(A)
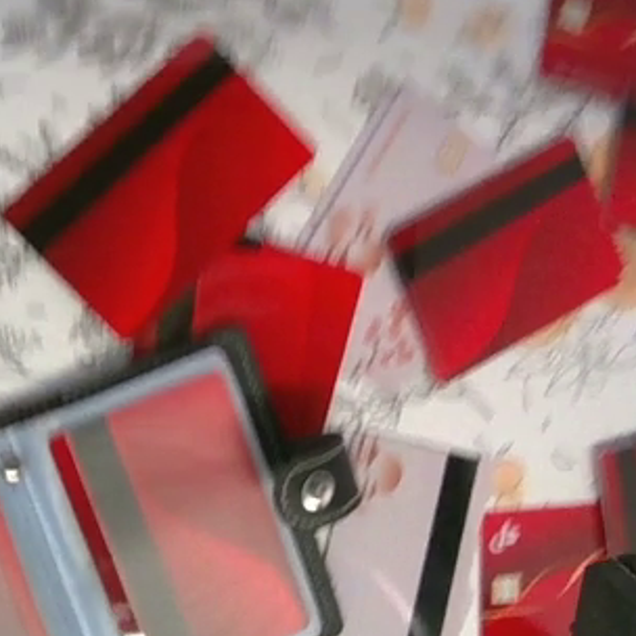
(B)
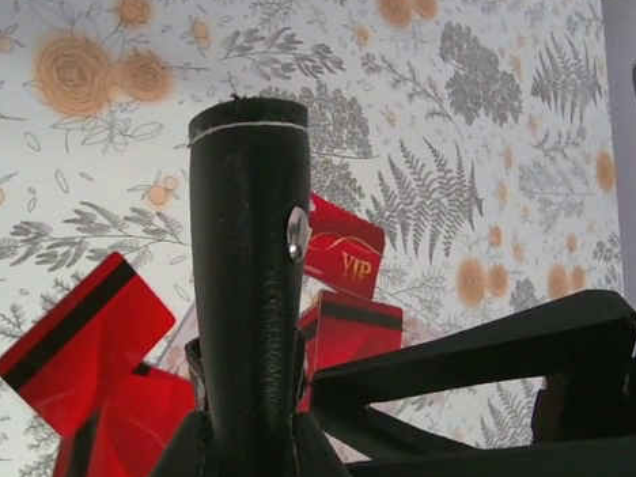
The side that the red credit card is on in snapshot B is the left.
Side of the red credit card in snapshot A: left.
